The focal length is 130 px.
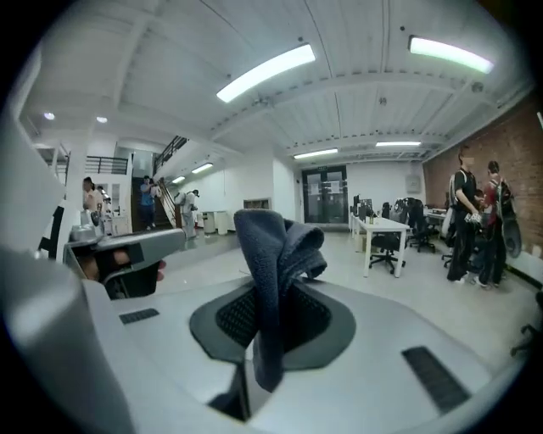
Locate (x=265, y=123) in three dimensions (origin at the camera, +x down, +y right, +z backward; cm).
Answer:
(-193.9, -19.9, -246.0)

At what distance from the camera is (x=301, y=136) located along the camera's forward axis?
3.05 meters

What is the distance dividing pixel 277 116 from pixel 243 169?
1.90 meters

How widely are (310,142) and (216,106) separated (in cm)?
266.0

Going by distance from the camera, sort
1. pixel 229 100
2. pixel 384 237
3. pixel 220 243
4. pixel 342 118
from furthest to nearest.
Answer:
1. pixel 220 243
2. pixel 342 118
3. pixel 384 237
4. pixel 229 100

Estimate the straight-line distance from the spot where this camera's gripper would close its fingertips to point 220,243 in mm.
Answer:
3203

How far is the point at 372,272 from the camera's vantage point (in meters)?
1.65

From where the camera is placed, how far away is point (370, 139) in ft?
8.68

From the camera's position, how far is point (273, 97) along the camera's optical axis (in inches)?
67.14

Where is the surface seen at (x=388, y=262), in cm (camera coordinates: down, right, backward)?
(92.5, 208.7, -179.1)

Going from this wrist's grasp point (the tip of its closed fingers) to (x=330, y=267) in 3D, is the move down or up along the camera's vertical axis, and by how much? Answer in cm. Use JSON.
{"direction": "down", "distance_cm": 93.6}

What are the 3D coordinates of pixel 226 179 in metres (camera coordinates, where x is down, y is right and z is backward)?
(-1.115, -1.635, -4.116)

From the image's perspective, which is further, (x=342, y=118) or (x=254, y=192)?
(x=254, y=192)

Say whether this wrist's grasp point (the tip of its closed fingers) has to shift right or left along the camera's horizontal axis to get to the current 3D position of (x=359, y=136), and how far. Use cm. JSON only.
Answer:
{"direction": "right", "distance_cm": 230.0}

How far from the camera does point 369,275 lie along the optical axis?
5.248ft

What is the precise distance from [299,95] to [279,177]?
224.1cm

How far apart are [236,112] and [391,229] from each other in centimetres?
320.3

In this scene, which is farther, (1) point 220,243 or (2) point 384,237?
(1) point 220,243

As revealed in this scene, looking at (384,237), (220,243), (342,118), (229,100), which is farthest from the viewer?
(220,243)

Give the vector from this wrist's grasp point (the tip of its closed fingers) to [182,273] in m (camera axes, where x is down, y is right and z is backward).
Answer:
(1.006, -1.567, -1.694)

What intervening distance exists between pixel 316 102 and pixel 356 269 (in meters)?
3.01

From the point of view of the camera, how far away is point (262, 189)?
3459mm

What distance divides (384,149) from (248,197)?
4.51m

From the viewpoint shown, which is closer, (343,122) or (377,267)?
(377,267)

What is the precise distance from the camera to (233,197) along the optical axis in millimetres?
3959

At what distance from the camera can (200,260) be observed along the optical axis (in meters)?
2.40

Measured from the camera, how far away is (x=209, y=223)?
3982mm
